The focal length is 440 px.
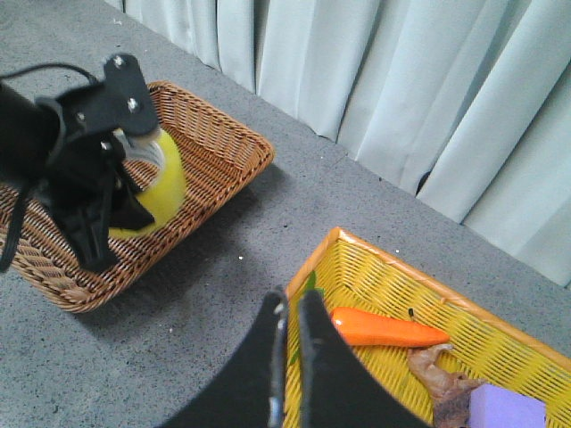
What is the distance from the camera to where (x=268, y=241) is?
23.37 inches

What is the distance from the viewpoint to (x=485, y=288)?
1.942 feet

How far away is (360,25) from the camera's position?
1.922ft

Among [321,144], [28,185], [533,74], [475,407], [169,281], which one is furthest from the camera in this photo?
[321,144]

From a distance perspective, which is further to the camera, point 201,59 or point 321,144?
point 201,59

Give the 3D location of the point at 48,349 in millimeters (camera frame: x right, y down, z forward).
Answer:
(-254, 154, 466)

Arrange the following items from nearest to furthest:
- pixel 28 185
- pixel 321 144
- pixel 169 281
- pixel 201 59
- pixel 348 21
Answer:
1. pixel 28 185
2. pixel 169 281
3. pixel 348 21
4. pixel 321 144
5. pixel 201 59

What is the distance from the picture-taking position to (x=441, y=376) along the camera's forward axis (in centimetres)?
46.6

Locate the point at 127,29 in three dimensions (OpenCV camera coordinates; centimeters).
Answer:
(-31.6, -34.2, 86.1)

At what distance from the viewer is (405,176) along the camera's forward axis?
663 mm

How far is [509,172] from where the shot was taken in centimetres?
59.0

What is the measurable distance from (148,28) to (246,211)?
1.623 feet

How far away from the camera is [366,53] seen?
62.6 centimetres

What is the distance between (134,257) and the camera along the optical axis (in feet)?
1.746

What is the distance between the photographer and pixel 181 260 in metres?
0.555

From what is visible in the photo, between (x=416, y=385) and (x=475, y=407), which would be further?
(x=416, y=385)

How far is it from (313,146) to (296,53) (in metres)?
0.148

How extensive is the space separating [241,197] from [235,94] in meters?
0.241

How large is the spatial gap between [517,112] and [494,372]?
297mm

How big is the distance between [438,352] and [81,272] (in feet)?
1.362

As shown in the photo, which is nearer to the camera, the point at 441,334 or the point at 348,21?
the point at 441,334

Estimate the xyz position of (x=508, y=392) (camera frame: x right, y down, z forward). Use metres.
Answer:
(0.217, 0.185, 0.434)

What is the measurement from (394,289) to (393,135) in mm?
222
